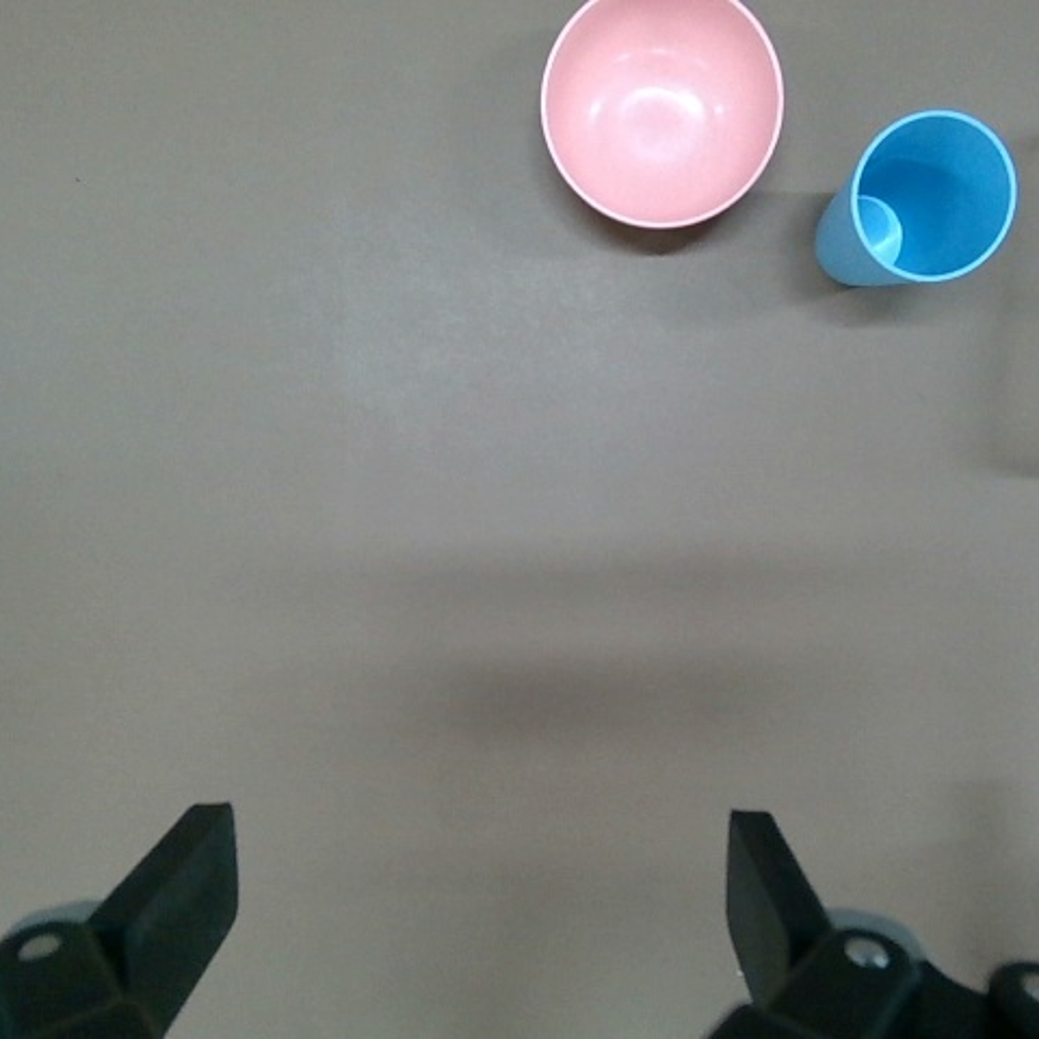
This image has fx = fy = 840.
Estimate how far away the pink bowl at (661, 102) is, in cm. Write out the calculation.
True size ≈ 13.5 cm
Opposite edges: (542, 113), (782, 113)
Size in the image = 782 − 542 = 240 px
Depth = focal length × true size ÷ size in the image = 840 × 13.5 ÷ 240 = 47.2 cm
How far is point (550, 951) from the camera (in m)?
0.588
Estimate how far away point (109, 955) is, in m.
0.112
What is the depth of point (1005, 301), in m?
0.530
